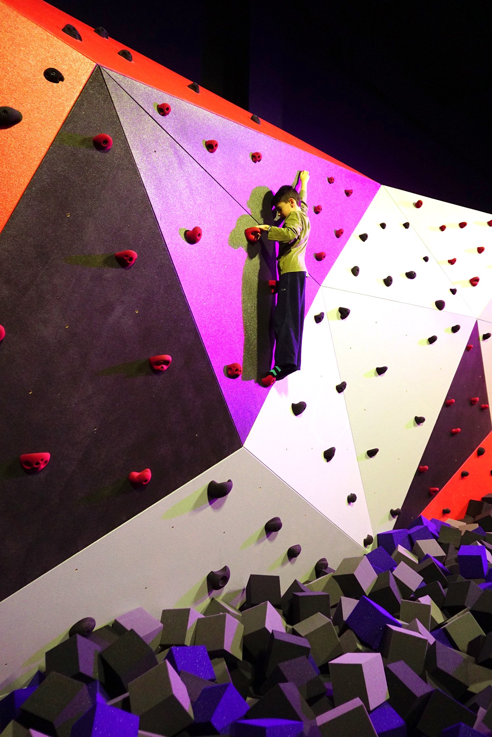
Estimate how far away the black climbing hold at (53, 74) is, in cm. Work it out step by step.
Edges: (44, 71), (63, 80)
True span ~ 8.7 cm
Apparent span = sqrt((63 - 44)**2 + (80 - 71)**2) = 21 px
Focal length ~ 480 px
Distance = focal length * true span / apparent span = 480 * 8.7 / 21 = 198.9 cm
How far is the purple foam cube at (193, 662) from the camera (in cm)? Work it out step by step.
Edges: (165, 658), (209, 658)
True span ~ 16.8 cm
Apparent span = 209 - 165 = 44 px
Distance = focal length * true span / apparent span = 480 * 16.8 / 44 = 183.3 cm
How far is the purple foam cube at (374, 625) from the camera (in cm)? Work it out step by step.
Edges: (363, 595), (401, 627)
True span ~ 21.4 cm
Apparent span = sqrt((401 - 363)**2 + (627 - 595)**2) = 50 px
Distance = focal length * true span / apparent span = 480 * 21.4 / 50 = 205.4 cm
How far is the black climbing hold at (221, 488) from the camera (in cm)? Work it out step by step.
Edges: (207, 489), (231, 489)
True span ~ 11.9 cm
Apparent span = 231 - 207 = 24 px
Distance = focal length * true span / apparent span = 480 * 11.9 / 24 = 238.0 cm
